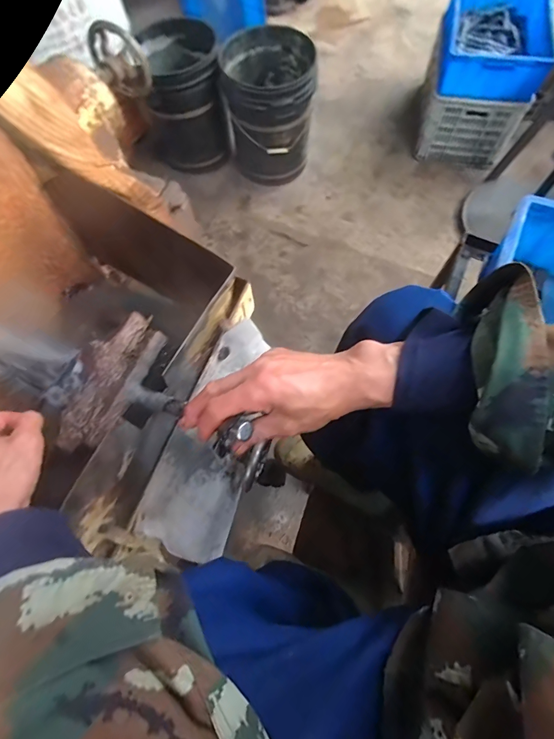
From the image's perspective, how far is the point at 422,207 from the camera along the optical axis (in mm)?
1637

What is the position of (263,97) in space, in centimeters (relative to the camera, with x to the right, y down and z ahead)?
(-5.0, -99.0, 133.1)

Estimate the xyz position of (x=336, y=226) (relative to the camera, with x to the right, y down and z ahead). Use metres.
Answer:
(0.260, -0.622, 1.596)

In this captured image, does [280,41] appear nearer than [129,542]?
No

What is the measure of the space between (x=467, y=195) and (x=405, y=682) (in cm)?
178.1

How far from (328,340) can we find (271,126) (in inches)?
32.87

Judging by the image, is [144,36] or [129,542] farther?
[144,36]

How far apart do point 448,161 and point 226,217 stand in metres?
1.07

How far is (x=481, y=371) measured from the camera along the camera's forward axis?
0.902 feet

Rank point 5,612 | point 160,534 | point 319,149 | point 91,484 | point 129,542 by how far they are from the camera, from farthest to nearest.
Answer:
point 319,149 > point 160,534 > point 129,542 > point 91,484 > point 5,612

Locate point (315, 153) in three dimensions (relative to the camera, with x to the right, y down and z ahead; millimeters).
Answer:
(183, -1025, 1737)

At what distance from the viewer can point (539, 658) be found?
195 mm

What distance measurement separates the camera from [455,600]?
281 millimetres

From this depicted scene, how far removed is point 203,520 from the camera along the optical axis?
0.57 metres

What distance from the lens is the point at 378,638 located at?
0.31 metres

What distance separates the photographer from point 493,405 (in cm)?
25.7

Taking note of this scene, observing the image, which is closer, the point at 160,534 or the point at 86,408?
the point at 86,408

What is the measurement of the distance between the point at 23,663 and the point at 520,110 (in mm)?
2062

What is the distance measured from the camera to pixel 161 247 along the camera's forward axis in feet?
1.60

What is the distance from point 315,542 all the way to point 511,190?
1.52 metres

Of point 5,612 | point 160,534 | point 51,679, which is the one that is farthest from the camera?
point 160,534

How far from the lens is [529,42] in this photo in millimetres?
1574

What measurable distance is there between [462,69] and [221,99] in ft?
3.09
